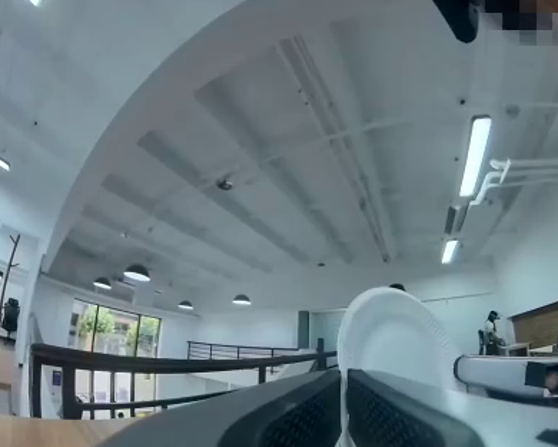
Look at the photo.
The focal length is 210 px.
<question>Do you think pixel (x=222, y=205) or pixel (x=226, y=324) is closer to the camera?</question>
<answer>pixel (x=222, y=205)</answer>
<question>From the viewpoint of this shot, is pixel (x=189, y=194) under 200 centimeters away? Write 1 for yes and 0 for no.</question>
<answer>0</answer>
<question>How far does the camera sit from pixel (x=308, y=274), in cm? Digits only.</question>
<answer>689</answer>
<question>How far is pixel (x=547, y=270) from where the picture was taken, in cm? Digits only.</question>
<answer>188</answer>
